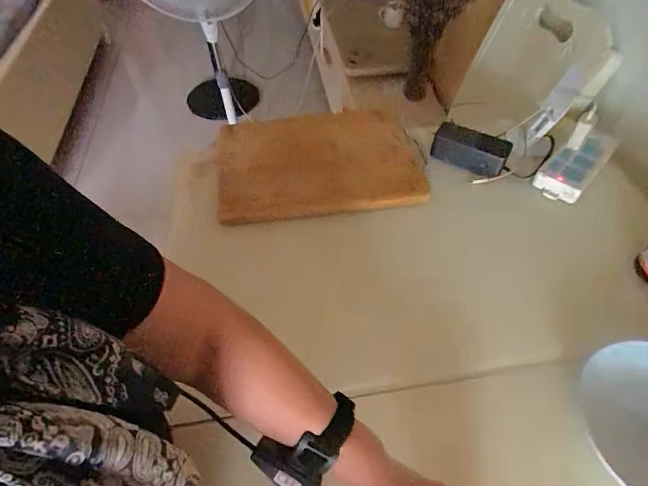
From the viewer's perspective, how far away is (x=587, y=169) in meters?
0.668

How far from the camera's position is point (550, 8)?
881mm

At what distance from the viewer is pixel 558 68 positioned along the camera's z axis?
81.5 centimetres

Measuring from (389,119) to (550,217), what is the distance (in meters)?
0.341

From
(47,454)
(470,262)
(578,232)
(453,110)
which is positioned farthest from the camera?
(453,110)

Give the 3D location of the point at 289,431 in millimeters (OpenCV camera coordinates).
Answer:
(-29, 161, 339)

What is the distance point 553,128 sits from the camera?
72.7 cm

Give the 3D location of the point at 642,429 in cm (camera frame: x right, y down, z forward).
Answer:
(35.2, 20.6, 44.0)

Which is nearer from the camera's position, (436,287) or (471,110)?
(436,287)

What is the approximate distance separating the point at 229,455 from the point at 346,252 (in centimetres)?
39.2

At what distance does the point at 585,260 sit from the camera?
0.652 metres

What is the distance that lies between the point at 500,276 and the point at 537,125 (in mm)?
285

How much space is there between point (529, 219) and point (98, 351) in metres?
0.685

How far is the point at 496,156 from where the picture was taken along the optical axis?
2.256ft

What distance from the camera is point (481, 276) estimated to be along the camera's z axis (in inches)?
28.92

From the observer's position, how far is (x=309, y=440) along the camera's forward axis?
339 millimetres

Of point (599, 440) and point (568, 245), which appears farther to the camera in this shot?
point (568, 245)

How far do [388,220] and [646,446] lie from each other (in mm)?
442

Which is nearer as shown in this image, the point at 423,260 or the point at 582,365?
the point at 582,365

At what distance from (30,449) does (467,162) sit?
0.698m

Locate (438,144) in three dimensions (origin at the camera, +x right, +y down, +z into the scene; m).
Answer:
(0.204, -0.176, 0.708)

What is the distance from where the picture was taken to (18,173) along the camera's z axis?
0.720ft

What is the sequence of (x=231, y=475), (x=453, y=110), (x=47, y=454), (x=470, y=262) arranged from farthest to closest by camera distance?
(x=453, y=110), (x=470, y=262), (x=231, y=475), (x=47, y=454)
